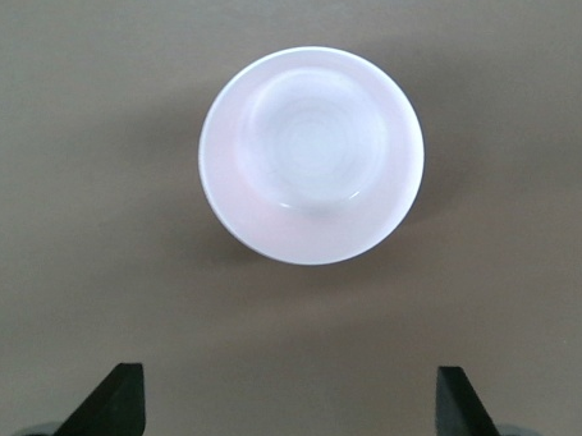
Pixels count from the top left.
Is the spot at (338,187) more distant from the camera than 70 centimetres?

no

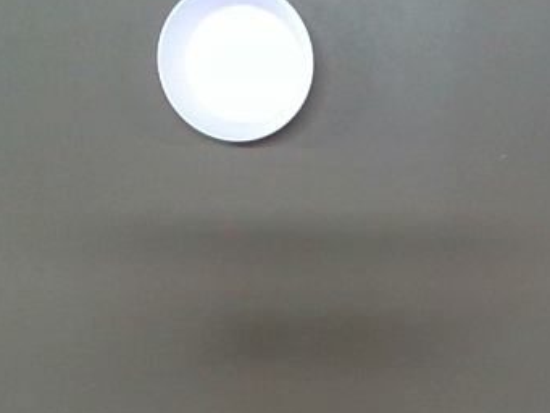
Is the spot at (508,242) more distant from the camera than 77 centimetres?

no

